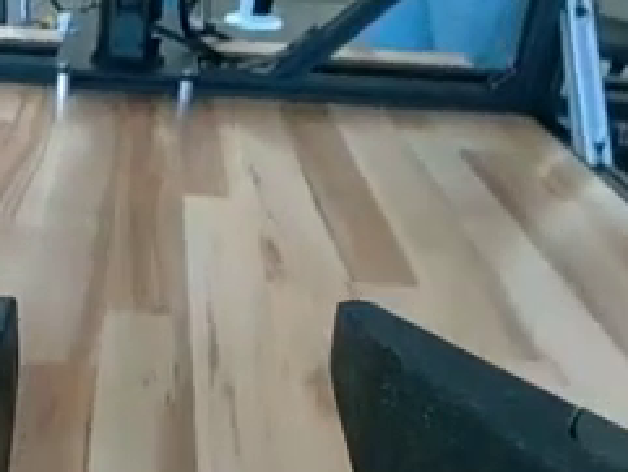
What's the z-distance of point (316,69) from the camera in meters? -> The estimated depth of point (316,69) from the camera is 0.798 m.
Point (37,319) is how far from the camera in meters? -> From the viewpoint of this photo, point (37,319) is 0.415 m away.
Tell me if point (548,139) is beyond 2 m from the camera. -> No.
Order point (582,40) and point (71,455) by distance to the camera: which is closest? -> Measured from the camera, the closer of point (582,40) and point (71,455) is point (71,455).
